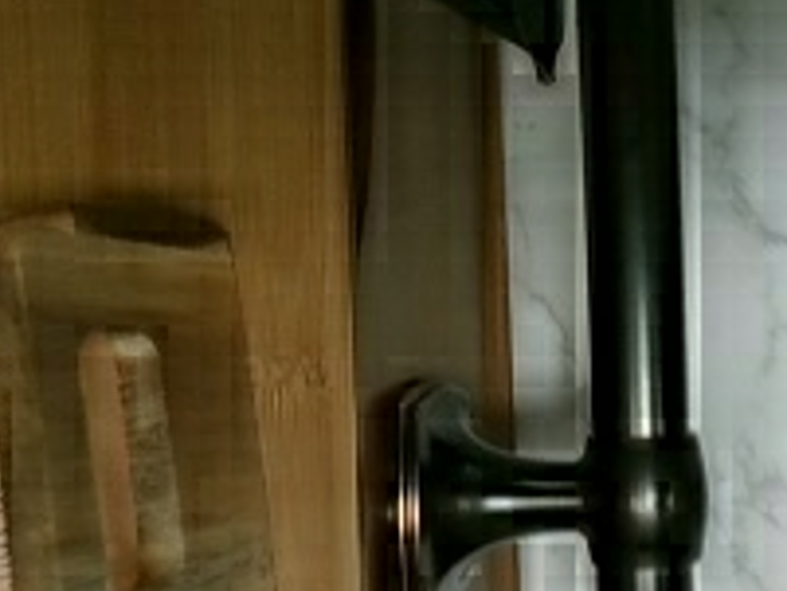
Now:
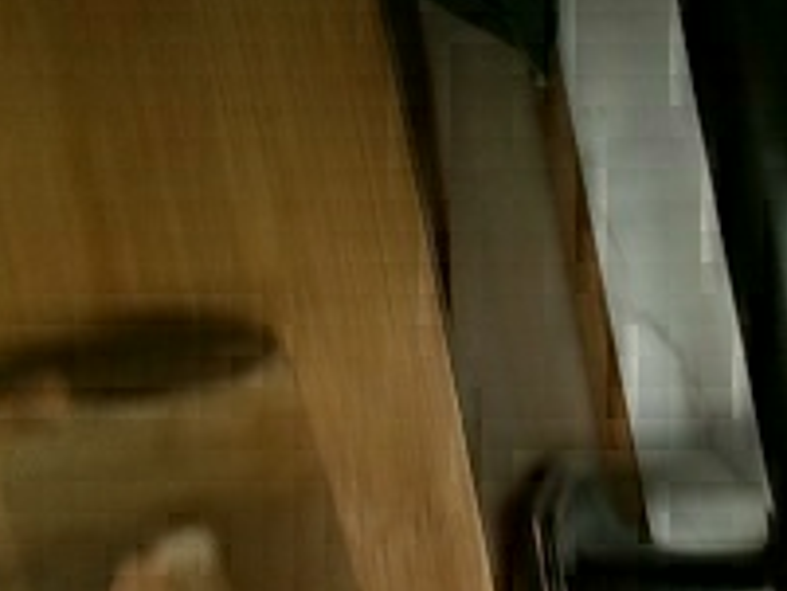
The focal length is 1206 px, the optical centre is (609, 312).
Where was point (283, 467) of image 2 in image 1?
[214, 318]
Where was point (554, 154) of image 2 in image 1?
[479, 151]
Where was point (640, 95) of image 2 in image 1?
[561, 118]
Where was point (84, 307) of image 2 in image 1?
[86, 188]
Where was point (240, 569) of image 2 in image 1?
[171, 373]
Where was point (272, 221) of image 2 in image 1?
[236, 144]
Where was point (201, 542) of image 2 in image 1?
[146, 344]
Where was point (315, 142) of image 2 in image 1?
[276, 92]
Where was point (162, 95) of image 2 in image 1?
[170, 42]
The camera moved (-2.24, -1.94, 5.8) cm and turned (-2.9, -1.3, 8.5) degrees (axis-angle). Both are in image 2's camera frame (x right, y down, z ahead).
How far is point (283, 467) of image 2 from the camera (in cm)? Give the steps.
In image 1: (214, 318)
Lens distortion: small
Without the rotation = (214, 318) rotated by (2.9, 1.3, -8.5) degrees = (245, 313)
Parallax in y = 313 - 467 = -154 px
Pixels from centre = 313 - 312 = 1 px
Depth = (focal length × move down - pixels from centre × move ahead) / parallax = (1206 × (-1.94) - 1 × 5.8) / (-154) = (-2339.64 - 5.8) / (-154) = -2345.44 / (-154) = 15.2 cm
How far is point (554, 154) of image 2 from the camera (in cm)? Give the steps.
In image 1: (479, 151)
Lens distortion: small
Without the rotation = (479, 151) rotated by (2.9, 1.3, -8.5) degrees = (479, 108)
Parallax in x = 479 - 554 = -75 px
Pixels from centre = 479 - 609 = -130 px
Depth = (focal length × move right - pixels from centre × move ahead) / parallax = (1206 × (-2.24) - (-130) × 5.8) / (-75) = (-2701.44 - (-754)) / (-75) = -1947.44 / (-75) = 26.0 cm
